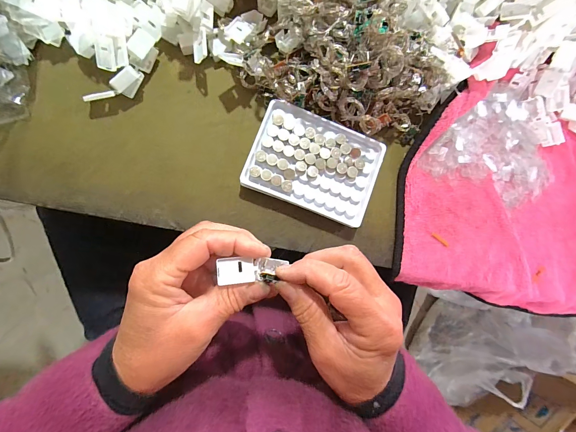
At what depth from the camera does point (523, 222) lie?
1.082ft

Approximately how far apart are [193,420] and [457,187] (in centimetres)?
33.9

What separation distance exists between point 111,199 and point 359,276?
0.241 meters

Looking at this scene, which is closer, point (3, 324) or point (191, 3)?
point (191, 3)

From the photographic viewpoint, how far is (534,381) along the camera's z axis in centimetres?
87.9

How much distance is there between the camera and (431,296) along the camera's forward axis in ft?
3.491

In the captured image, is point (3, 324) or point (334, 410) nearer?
point (334, 410)

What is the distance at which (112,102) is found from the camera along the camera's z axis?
27.7 cm

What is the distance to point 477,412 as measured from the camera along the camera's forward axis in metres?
0.938

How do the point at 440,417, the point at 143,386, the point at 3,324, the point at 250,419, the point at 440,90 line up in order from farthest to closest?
1. the point at 3,324
2. the point at 440,90
3. the point at 440,417
4. the point at 250,419
5. the point at 143,386

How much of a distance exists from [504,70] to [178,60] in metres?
0.341

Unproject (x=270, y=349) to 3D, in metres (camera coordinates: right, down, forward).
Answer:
(-0.020, 0.156, 0.328)

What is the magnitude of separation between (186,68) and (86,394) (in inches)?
11.41

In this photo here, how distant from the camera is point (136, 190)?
27.7 centimetres

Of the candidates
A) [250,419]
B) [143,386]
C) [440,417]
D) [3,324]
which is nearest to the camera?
[143,386]

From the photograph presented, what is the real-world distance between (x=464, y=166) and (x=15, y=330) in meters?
1.283

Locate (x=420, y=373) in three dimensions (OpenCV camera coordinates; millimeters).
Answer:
(117, 140, 251)

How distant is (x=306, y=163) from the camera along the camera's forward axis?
282 millimetres

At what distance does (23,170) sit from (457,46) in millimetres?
436

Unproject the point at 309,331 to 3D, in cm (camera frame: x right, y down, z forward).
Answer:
(1.6, 8.4, 20.5)

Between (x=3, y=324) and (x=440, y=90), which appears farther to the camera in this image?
(x=3, y=324)

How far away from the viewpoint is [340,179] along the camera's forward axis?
0.293m

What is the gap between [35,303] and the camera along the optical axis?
917mm
